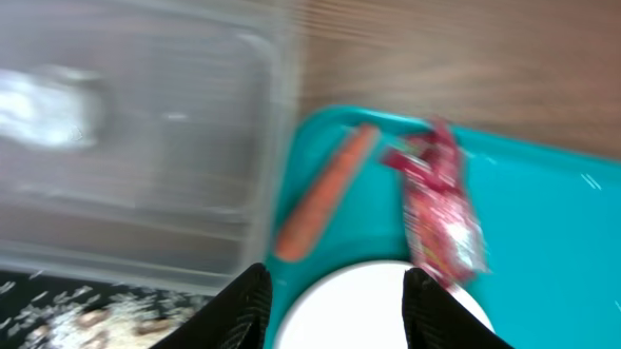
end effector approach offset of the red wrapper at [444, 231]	5.8 in
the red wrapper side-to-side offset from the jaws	3.3 in to the right
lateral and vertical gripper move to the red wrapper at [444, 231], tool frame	3.3 in to the right, then 3.8 in down
